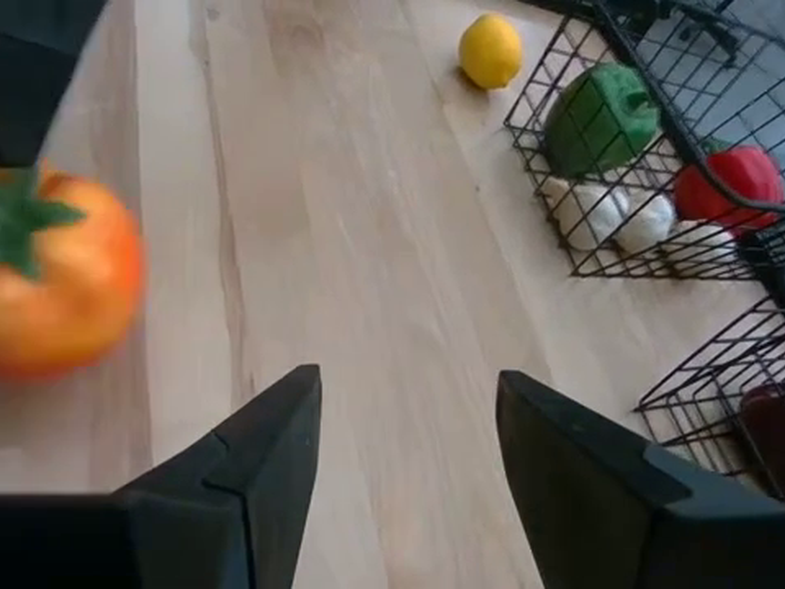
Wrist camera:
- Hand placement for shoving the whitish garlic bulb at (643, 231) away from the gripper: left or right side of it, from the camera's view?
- Left.
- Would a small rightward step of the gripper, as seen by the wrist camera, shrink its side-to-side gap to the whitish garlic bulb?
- Yes.
